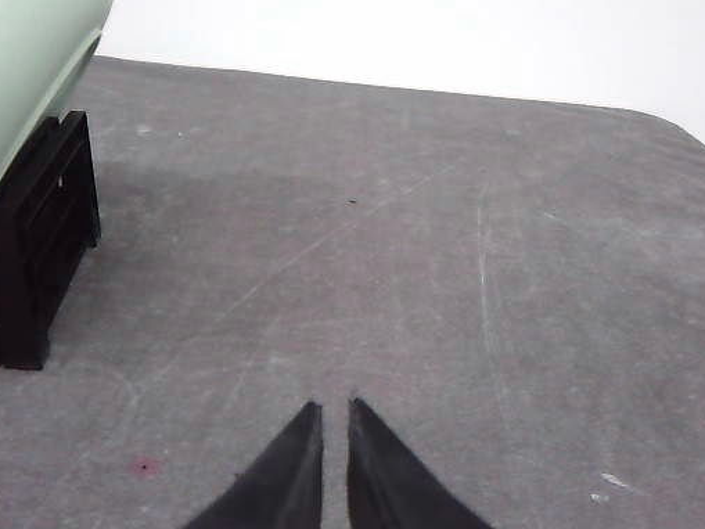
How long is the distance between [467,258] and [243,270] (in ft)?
0.48

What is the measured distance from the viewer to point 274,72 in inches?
26.70

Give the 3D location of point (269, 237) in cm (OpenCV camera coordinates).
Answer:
(-5.3, -1.7, 40.1)

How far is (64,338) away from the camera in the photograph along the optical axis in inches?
11.75

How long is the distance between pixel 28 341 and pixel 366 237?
0.22m

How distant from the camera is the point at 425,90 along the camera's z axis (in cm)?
70.2

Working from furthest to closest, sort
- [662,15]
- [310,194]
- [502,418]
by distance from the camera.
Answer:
[662,15], [310,194], [502,418]

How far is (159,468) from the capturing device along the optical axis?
0.24m

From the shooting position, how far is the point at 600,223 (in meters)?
0.48

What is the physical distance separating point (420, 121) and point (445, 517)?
1.883 feet

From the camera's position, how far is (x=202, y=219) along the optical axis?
1.342ft

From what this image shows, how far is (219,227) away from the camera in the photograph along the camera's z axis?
1.322ft

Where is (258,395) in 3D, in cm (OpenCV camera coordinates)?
(-4.3, 6.0, 28.3)

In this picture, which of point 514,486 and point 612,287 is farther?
point 612,287

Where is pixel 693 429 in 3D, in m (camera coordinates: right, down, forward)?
(0.161, 0.079, 0.302)

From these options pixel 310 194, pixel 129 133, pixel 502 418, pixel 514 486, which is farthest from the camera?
pixel 129 133

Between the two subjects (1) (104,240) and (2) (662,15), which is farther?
(2) (662,15)

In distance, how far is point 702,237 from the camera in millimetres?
480

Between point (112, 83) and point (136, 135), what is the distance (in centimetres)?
12.9

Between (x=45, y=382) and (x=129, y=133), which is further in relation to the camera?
(x=129, y=133)

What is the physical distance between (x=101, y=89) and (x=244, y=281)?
334mm

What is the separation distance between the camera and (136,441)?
25.3 cm

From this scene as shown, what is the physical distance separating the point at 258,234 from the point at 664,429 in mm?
251
